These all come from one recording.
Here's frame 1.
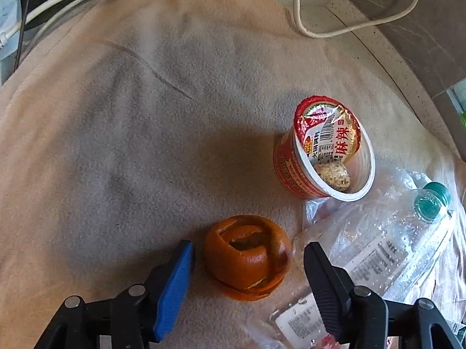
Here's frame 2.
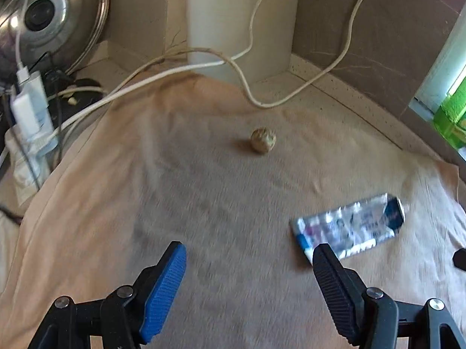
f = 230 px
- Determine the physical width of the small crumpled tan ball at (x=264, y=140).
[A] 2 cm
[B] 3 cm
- [B] 3 cm
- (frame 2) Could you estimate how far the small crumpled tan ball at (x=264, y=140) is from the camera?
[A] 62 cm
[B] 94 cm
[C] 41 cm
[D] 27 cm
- [D] 27 cm
